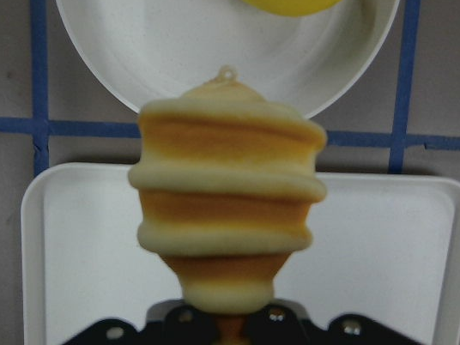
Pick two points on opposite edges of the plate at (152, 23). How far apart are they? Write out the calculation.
True size ≈ 18.7 cm
Edge pixels: (64, 24), (390, 24)
Apparent size = 390 − 64 = 326 px
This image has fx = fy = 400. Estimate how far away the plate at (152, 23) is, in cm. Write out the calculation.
Depth = focal length × true size ÷ apparent size = 400 × 18.7 ÷ 326 = 22.9 cm
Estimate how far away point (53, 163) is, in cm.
26.6
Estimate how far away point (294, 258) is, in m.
0.28
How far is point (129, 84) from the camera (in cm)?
24.2
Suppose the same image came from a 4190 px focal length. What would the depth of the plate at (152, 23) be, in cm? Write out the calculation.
Depth = focal length × true size ÷ apparent size = 4190 × 18.7 ÷ 326 = 240.3 cm
